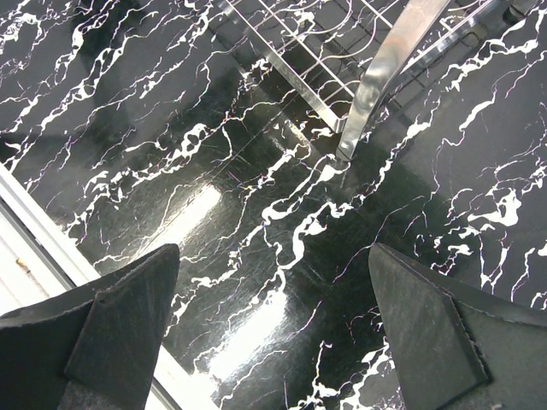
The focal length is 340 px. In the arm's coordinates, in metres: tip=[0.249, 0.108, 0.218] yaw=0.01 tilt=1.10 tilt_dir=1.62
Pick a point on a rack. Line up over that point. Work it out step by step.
Rack: pixel (385, 78)
Spot straight below the gripper: (290, 271)
Gap right in the image ≈ 0.069 m
Gap up in the image ≈ 0.115 m
Image right, in the arm's axes = (cos(yaw), sin(yaw)) = (cos(0.01), sin(0.01)) = (1.000, 0.010)
Image up, in the arm's axes = (-sin(yaw), cos(yaw)) = (-0.010, 1.000)
Move = gap right * image right + gap up * image up = 0.069 * (1.000, 0.010) + 0.115 * (-0.010, 1.000) = (0.068, 0.116) m
Goal = tip + move = (0.249, 0.108) + (0.068, 0.116) = (0.317, 0.224) m
Distance to move = sqrt(0.068^2 + 0.116^2) = 0.134 m
Lined up before the move (within 0.02 m)? 0.134 >= 0.02, so no
